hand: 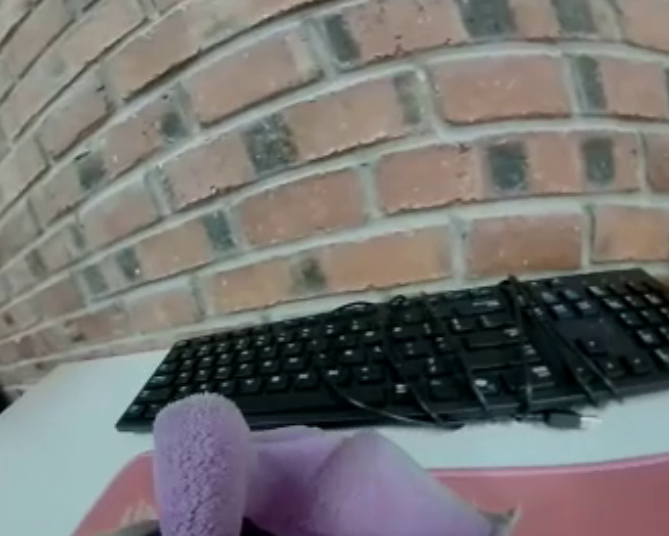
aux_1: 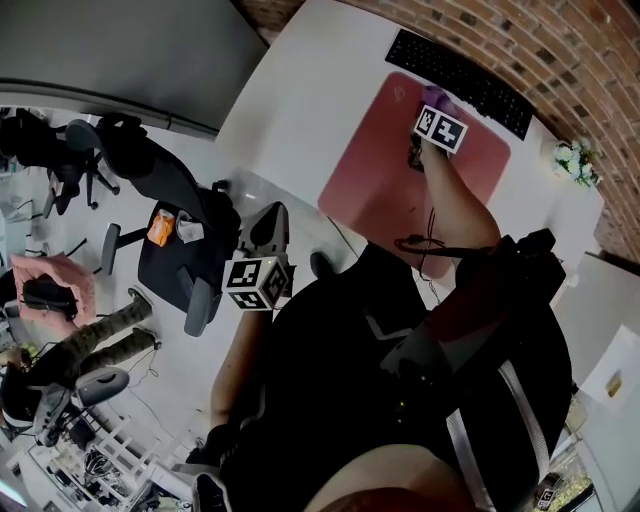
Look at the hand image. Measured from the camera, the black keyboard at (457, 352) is 0.185 m away.
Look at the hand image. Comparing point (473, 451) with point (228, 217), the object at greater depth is point (228, 217).
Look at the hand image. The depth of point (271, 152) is 0.261 m.
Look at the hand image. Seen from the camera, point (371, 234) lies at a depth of 0.278 m.
